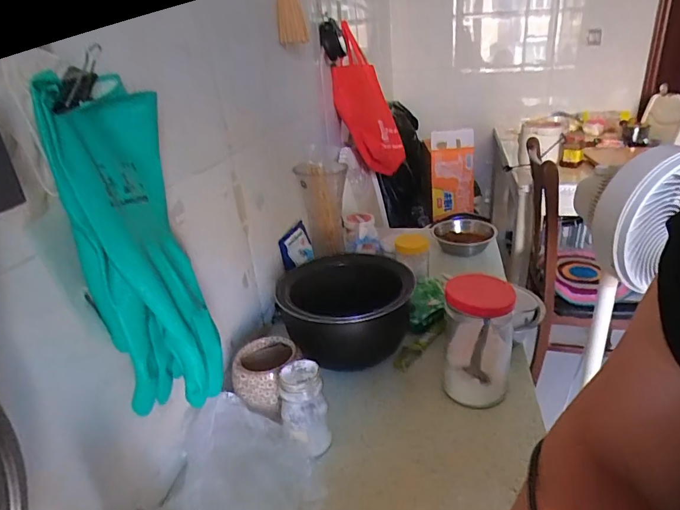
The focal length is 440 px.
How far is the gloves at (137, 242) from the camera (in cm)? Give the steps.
Edge pixels: (50, 70), (144, 417)
Real span: about 34.6 cm
Span in pixels = sqrt((144 - 50)^2 + (417 - 70)^2) = 360 px
Distance = focal length * real span / span in pixels = 440 * 34.6 / 360 = 42.3 cm
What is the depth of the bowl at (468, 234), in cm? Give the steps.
Edge pixels: (432, 232), (496, 232)
Real span: about 16.8 cm
Span in pixels = 496 - 432 = 64 px
Distance = focal length * real span / span in pixels = 440 * 16.8 / 64 = 115.5 cm
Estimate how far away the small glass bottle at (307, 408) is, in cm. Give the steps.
Edge pixels: (298, 359), (311, 457)
Real span: about 12.7 cm
Span in pixels = sqrt((311 - 298)^2 + (457 - 359)^2) = 99 px
Distance = focal length * real span / span in pixels = 440 * 12.7 / 99 = 56.4 cm
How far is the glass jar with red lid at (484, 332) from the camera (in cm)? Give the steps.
Edge pixels: (478, 272), (478, 409)
Real span: about 20.0 cm
Span in pixels = 409 - 272 = 137 px
Distance = focal length * real span / span in pixels = 440 * 20.0 / 137 = 64.2 cm
